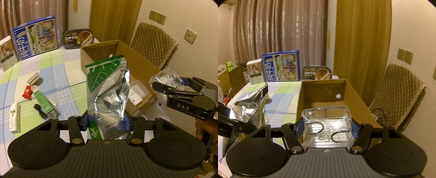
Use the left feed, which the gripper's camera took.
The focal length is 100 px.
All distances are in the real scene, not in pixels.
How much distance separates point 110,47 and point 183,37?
0.589m

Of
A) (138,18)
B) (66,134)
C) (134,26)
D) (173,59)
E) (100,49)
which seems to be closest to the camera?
(66,134)

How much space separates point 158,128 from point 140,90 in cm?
37.0

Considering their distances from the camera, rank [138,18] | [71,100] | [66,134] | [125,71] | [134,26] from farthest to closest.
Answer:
[134,26] > [138,18] > [71,100] > [66,134] > [125,71]

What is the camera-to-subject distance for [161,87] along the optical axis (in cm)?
18.2

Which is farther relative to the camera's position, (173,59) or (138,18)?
(138,18)

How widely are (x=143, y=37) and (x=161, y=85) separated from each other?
2.626 feet

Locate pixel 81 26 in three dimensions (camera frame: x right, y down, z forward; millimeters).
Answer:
(-242, -575, 821)

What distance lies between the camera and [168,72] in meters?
0.213

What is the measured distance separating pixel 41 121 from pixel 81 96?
0.189 meters

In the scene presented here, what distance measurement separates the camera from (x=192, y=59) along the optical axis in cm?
54.7

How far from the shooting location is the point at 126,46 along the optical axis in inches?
18.34

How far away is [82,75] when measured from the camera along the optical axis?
0.473m

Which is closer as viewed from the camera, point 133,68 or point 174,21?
point 133,68

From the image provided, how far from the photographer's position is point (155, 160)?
40 millimetres

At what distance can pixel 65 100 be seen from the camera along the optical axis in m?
0.372

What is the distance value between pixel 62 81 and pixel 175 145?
46.1cm

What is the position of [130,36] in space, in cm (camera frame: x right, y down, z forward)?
(25.2, -55.0, 99.4)

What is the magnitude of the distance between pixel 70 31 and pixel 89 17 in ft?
0.784

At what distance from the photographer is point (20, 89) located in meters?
0.356

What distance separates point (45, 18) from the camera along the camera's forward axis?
0.408 m

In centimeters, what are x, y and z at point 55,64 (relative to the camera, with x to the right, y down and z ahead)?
(-28.0, -12.2, 49.6)
